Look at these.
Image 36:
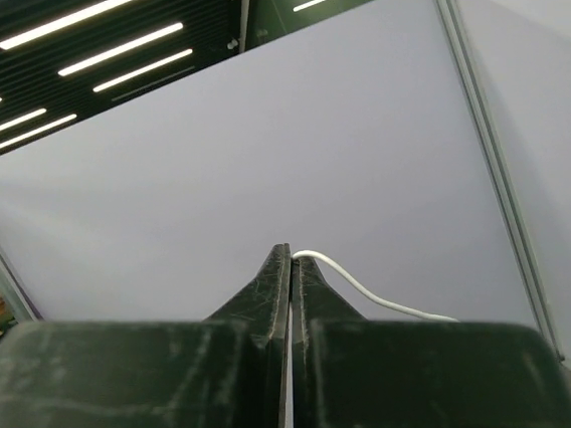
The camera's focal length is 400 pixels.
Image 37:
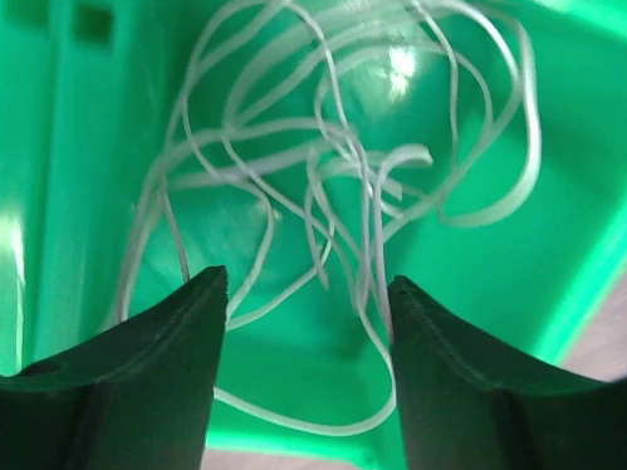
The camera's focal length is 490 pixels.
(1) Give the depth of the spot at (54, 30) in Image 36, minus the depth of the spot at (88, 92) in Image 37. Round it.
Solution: 298 cm
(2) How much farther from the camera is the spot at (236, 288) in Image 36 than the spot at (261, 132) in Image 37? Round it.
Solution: 68 cm
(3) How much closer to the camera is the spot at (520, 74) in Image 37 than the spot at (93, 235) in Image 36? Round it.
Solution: 66 cm
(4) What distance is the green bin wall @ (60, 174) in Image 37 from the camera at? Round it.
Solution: about 8 cm
